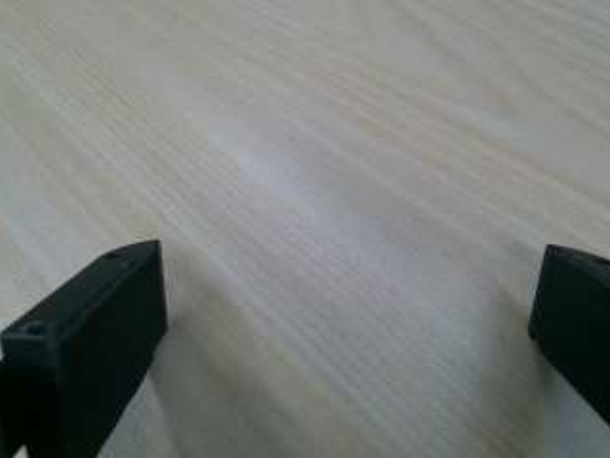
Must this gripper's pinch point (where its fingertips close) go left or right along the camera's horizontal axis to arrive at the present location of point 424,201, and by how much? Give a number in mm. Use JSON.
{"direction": "right", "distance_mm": 25}

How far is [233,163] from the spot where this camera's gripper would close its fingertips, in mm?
42

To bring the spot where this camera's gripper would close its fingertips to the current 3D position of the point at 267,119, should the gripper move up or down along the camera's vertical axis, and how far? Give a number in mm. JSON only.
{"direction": "up", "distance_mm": 41}

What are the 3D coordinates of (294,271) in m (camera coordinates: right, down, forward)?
(-0.003, 0.011, 0.109)

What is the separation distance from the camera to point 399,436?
0.091m

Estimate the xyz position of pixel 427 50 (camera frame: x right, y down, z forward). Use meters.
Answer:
(0.044, -0.063, 0.146)

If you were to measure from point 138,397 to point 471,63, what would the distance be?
0.145 m

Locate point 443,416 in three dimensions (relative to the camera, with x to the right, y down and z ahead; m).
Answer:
(0.031, 0.042, 0.093)

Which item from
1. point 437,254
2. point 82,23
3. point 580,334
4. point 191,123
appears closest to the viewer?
point 580,334

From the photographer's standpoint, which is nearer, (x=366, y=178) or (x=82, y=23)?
(x=366, y=178)

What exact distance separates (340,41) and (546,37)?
75 mm

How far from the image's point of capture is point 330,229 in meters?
0.114

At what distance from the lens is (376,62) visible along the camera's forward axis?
0.144 metres

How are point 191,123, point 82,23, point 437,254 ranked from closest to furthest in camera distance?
point 437,254 < point 191,123 < point 82,23

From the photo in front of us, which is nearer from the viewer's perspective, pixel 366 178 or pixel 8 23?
pixel 366 178

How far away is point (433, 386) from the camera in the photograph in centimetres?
9.6

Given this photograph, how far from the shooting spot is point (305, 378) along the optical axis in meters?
0.097

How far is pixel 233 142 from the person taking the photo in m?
0.128

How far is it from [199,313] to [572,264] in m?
0.082

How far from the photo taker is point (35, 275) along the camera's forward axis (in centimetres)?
10.8

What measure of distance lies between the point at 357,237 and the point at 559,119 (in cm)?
8.0

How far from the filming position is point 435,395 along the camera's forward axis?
0.095 metres

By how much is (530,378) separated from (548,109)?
8.7 centimetres

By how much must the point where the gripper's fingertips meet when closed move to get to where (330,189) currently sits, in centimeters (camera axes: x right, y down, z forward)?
(-0.2, -1.8, 0.7)

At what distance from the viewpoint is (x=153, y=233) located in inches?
4.45

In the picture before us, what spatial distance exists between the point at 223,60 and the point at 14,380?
12.1 centimetres
